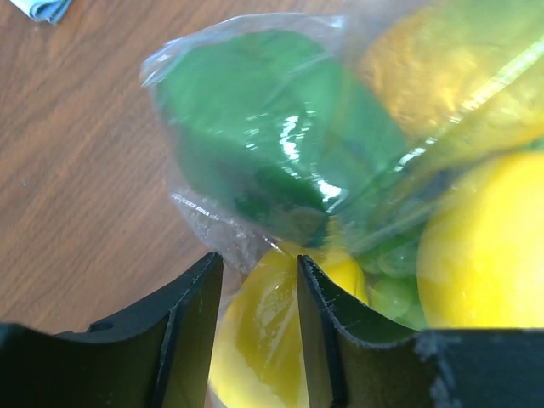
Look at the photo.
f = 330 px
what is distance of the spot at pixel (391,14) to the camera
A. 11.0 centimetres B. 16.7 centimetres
B.
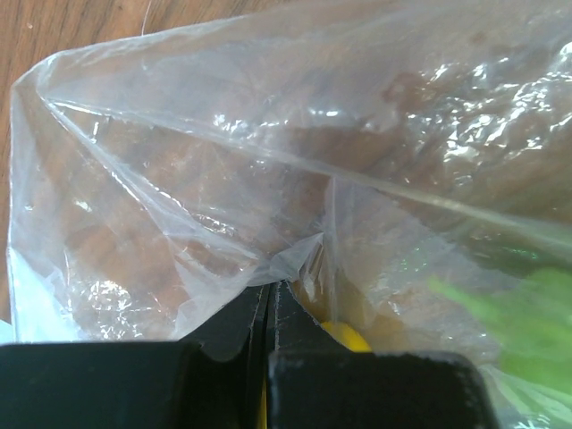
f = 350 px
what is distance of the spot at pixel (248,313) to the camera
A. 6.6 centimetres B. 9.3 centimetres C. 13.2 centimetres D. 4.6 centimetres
B.
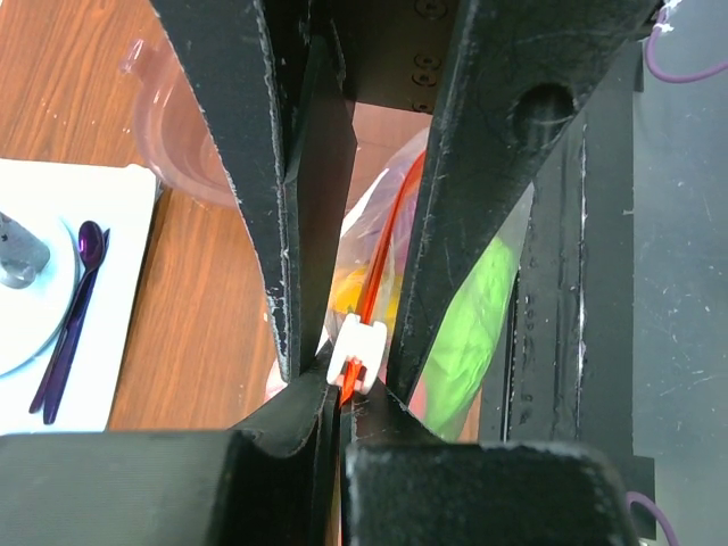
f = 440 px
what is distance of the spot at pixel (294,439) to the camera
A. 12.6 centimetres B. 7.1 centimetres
B.
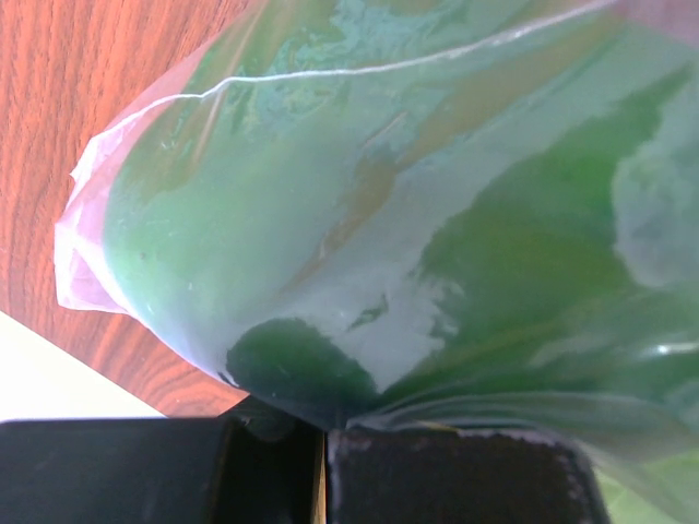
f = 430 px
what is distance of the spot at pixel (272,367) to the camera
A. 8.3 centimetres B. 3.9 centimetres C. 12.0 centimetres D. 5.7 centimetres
A.
